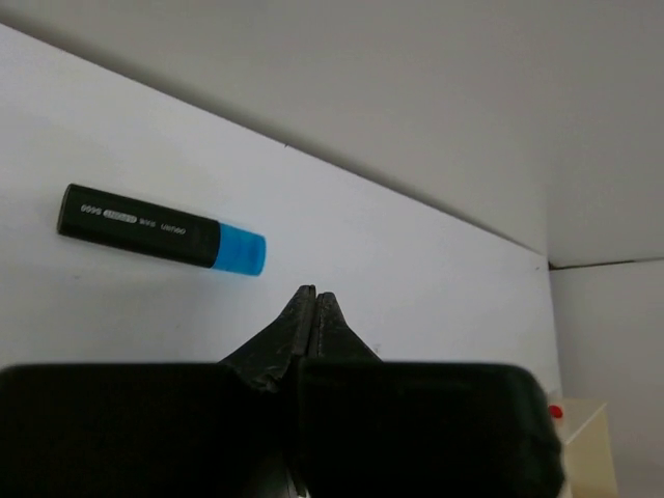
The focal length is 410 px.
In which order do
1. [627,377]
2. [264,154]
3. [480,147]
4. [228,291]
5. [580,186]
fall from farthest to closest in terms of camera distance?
[627,377], [580,186], [480,147], [264,154], [228,291]

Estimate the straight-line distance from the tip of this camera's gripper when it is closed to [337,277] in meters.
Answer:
0.163

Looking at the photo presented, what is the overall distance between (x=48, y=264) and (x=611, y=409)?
826 mm

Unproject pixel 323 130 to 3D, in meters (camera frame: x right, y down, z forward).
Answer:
(-0.006, -0.084, 0.279)

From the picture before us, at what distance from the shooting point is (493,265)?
0.555 m

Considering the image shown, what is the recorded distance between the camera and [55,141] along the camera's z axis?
0.182 m

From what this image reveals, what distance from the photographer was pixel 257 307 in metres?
0.253

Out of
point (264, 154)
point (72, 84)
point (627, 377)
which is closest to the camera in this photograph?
point (72, 84)

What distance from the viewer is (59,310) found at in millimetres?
175

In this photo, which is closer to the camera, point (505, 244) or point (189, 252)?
point (189, 252)

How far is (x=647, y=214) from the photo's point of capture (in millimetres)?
453

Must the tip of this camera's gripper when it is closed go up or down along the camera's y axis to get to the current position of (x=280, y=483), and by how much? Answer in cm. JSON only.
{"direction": "down", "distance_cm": 2.6}

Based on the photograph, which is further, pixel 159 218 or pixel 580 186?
pixel 580 186

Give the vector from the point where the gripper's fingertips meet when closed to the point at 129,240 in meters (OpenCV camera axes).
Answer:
(-0.089, -0.023, 0.041)

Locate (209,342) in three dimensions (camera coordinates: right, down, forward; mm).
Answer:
(-68, 50, 225)

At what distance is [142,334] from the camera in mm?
199

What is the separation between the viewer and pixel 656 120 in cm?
25.3

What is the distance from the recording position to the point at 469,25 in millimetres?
178

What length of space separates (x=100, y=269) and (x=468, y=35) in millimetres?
201

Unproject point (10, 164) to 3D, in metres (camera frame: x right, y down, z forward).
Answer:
(-0.135, -0.037, 0.169)

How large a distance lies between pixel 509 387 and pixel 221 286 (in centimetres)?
21.8

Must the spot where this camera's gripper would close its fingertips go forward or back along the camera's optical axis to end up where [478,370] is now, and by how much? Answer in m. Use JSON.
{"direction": "back", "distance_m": 0.116}

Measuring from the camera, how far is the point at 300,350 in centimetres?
8.8

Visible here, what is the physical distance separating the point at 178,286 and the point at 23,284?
0.224ft

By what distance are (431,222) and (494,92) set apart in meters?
0.216

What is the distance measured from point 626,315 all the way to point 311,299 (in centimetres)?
76.0

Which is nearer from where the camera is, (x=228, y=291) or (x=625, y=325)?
(x=228, y=291)
